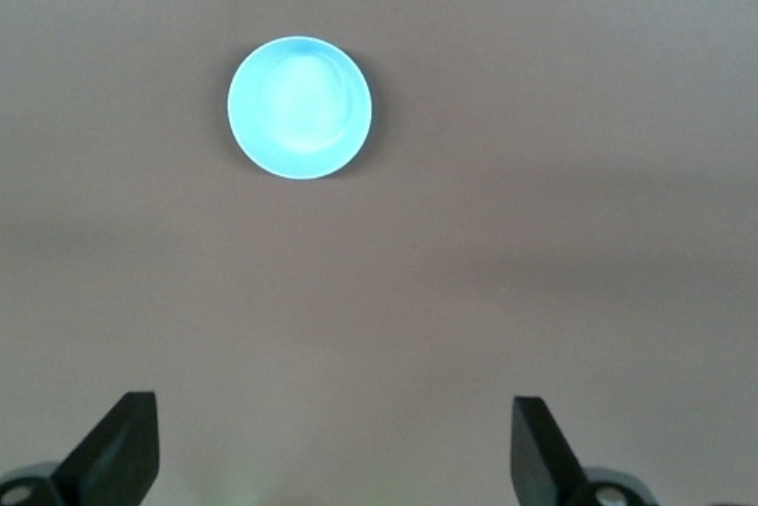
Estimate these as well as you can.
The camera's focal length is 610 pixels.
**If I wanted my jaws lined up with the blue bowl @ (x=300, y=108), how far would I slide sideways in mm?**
57 mm to the left

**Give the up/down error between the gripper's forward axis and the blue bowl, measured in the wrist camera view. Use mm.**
88 mm up

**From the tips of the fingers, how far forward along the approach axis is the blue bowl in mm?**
393 mm

